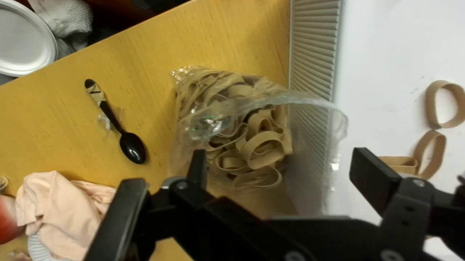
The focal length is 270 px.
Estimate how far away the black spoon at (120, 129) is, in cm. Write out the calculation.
Physical size ≈ 15.6 cm
Opposite edges: (87, 79), (143, 163)
Size in the image = sqrt((143 - 87)^2 + (163 - 79)^2) = 101 px
Depth = focal length * physical size / size in the image = 270 * 15.6 / 101 = 41.7 cm
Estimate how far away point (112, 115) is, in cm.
42.2
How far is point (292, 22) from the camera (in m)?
0.374
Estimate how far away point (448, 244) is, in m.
0.119
